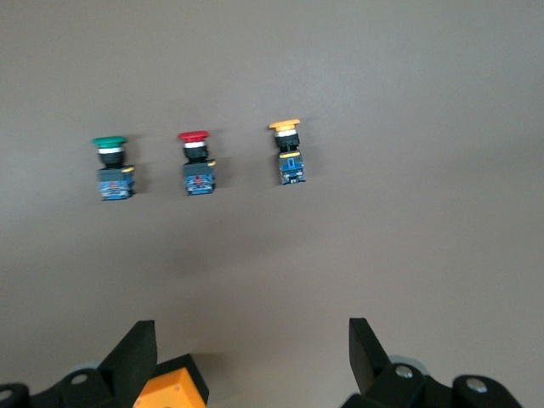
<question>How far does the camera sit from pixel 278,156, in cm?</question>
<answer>43.7 cm.</answer>
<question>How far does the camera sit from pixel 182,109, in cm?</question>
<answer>41.9 cm.</answer>
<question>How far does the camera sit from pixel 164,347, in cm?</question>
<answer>49.6 cm.</answer>
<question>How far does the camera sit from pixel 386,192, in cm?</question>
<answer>45.2 cm.</answer>
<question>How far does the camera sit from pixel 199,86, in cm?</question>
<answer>41.3 cm.</answer>
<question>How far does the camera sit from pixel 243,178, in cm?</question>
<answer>44.3 cm.</answer>
